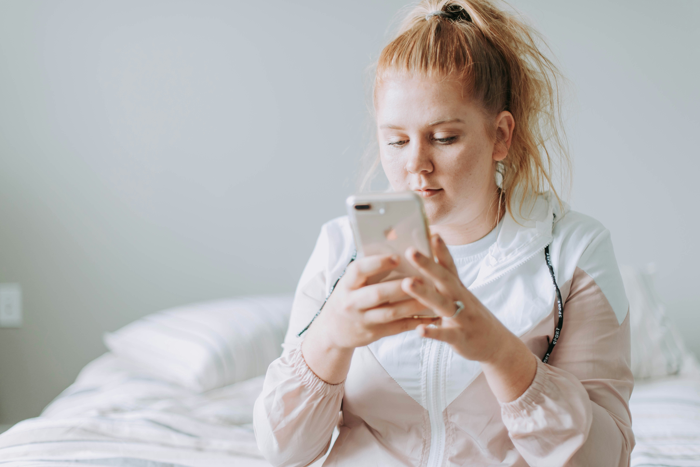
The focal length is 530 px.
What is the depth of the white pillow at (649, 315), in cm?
145.9
